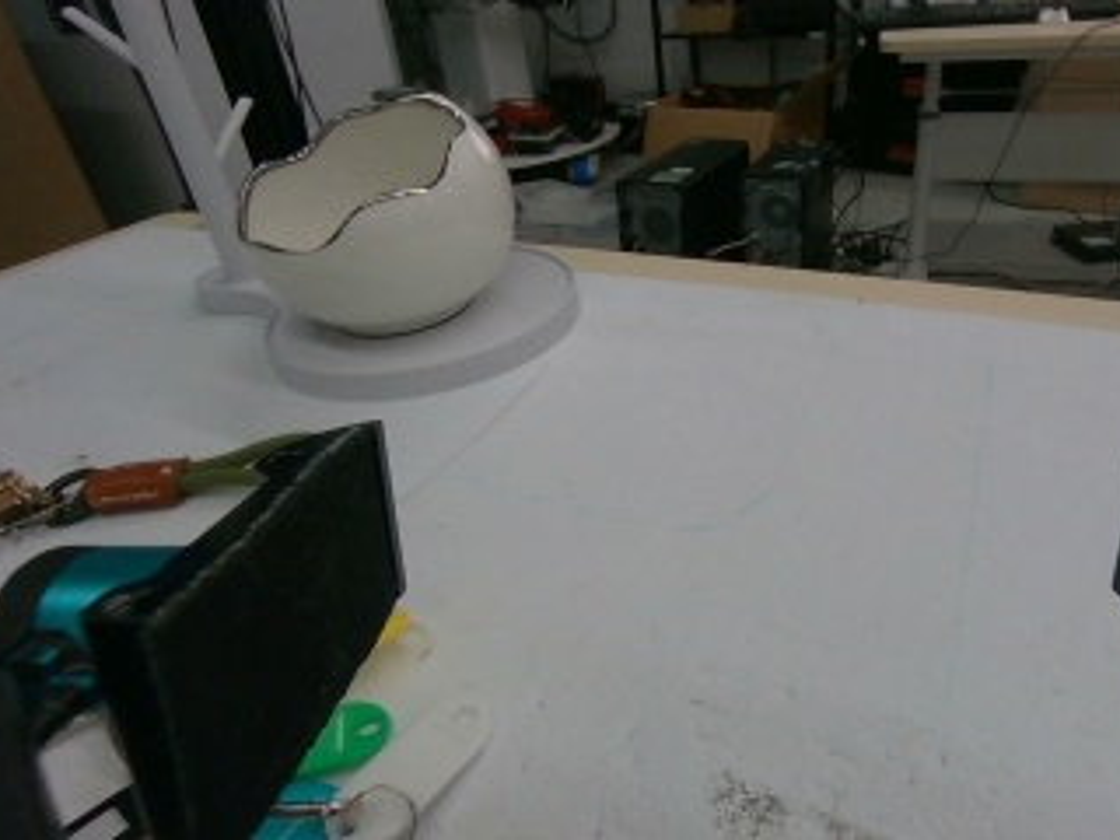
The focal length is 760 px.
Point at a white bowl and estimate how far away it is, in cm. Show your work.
Position in the image: (372, 218)
Edges: (262, 282), (503, 161)
Size in the image = sqrt((503 - 262)^2 + (282 - 161)^2) = 270 px
True size: about 12.7 cm
Depth = focal length * true size / size in the image = 760 * 12.7 / 270 = 35.7 cm
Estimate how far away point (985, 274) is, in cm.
195.4
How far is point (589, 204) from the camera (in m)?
2.654
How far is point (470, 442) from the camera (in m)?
0.326
